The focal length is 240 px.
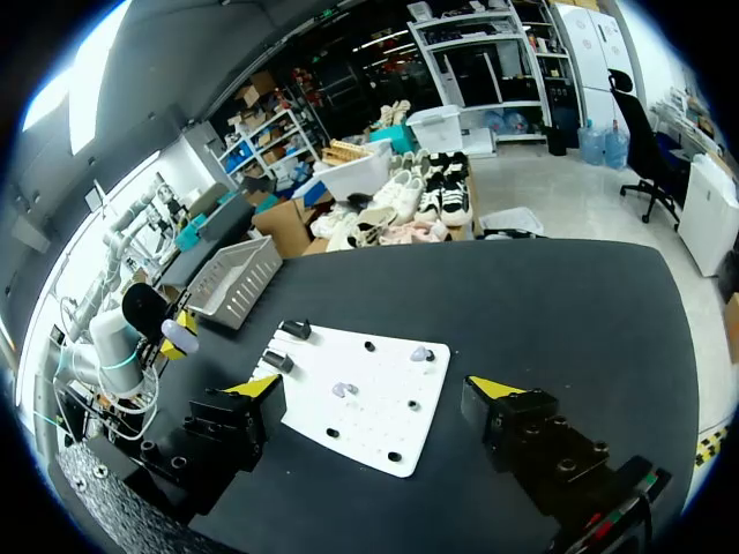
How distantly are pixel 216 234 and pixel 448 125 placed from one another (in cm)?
146.2

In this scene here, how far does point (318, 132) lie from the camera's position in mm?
3018

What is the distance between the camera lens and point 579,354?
19.3cm

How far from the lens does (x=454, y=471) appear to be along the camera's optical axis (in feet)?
0.59

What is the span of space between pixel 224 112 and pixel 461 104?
4230 millimetres

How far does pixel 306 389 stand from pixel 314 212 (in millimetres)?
1796

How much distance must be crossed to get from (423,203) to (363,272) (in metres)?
0.56

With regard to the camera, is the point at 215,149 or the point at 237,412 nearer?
the point at 237,412

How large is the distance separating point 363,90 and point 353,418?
3.85 m

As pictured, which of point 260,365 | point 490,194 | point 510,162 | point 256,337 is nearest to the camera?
point 260,365

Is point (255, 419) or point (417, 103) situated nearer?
point (255, 419)

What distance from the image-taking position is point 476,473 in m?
0.17

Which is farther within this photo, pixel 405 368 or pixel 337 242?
pixel 337 242

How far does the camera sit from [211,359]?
0.46m

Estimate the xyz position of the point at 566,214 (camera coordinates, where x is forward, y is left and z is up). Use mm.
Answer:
(1270, -1357, 536)

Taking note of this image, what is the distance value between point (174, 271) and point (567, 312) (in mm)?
2254

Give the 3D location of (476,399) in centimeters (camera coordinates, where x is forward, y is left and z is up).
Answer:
(8.7, -4.2, -4.5)

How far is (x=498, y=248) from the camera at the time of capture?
343 mm

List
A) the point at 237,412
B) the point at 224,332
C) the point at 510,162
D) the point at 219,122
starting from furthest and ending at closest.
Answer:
the point at 219,122
the point at 510,162
the point at 224,332
the point at 237,412

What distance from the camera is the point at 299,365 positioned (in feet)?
1.11

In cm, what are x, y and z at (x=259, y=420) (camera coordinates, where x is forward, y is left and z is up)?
(7.2, 4.2, -4.7)

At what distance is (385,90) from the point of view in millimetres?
2522

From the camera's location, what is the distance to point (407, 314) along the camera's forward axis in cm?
33.5
